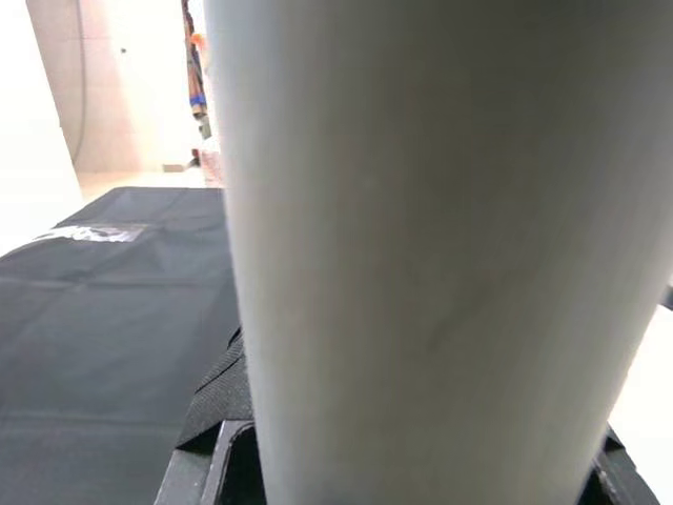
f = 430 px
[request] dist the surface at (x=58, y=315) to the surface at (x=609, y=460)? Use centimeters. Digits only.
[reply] 48.5
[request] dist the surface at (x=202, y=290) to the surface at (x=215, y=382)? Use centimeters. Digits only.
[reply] 40.8
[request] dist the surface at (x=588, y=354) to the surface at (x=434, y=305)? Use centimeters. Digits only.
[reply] 2.1
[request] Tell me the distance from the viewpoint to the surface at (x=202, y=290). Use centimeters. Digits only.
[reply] 46.3
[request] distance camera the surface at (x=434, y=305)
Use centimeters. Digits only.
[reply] 4.7
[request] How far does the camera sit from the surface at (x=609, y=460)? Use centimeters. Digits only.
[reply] 6.5
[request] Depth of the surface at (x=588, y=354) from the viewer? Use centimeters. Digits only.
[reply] 5.2
